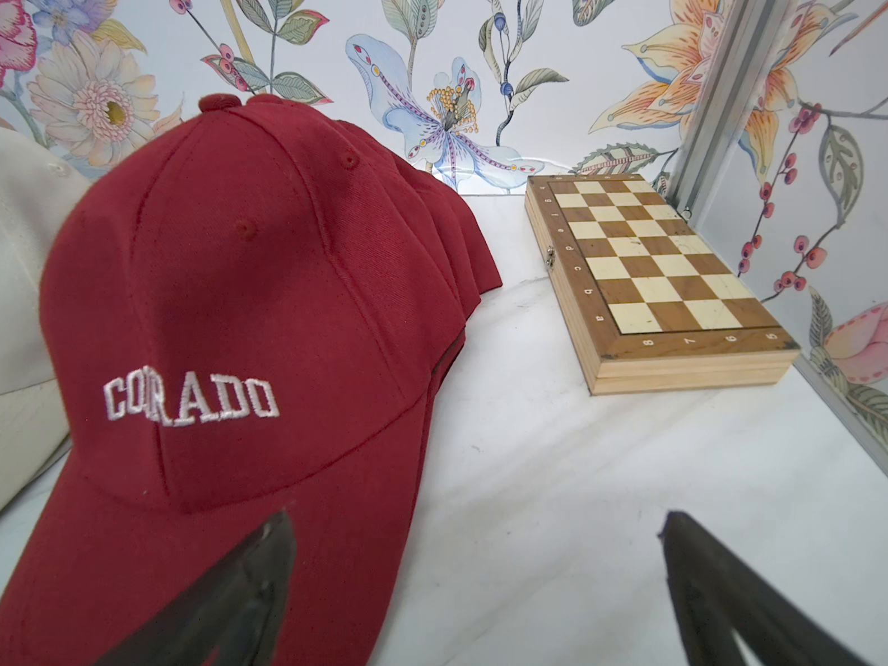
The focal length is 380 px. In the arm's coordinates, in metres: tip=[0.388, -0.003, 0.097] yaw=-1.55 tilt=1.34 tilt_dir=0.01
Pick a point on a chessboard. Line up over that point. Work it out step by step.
Chessboard: at (666, 320)
Going straight down, the gripper lands at: (473, 633)
Offset right in the picture ≈ 0.119 m
Offset up in the picture ≈ 0.142 m
Picture right, in the arm's axes = (cos(yaw), sin(yaw)) = (cos(-1.55), sin(-1.55)) = (0.021, -1.000)
Picture up, in the arm's axes = (-sin(yaw), cos(yaw)) = (1.000, 0.021)
Move = offset right * picture right + offset up * picture up = 0.119 * (0.021, -1.000) + 0.142 * (1.000, 0.021) = (0.144, -0.116) m
Goal = tip + move = (0.388, -0.003) + (0.144, -0.116) = (0.532, -0.119) m
Distance to move = sqrt(0.144^2 + (-0.116)^2) = 0.185 m
Already lined up (within 0.02 m)? 0.185 >= 0.02, so no
